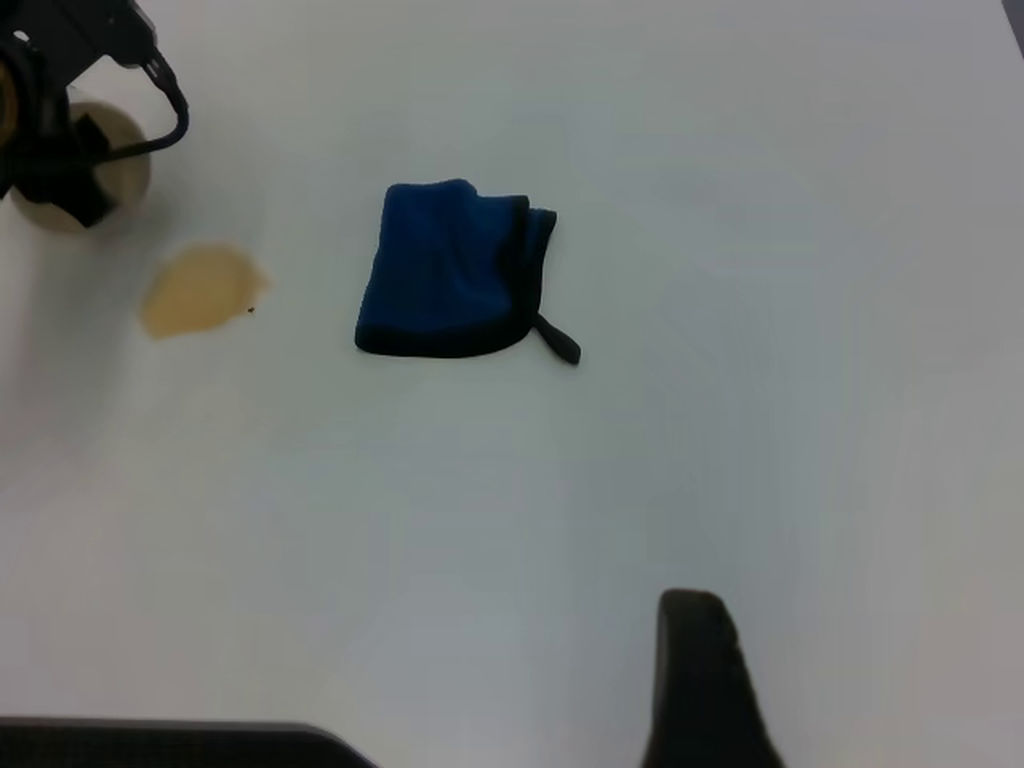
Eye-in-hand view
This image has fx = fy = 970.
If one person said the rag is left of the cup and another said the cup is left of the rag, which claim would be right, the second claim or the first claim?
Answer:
The second claim.
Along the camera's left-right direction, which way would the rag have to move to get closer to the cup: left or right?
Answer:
Left.
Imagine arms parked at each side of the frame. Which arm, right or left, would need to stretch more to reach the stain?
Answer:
Right.
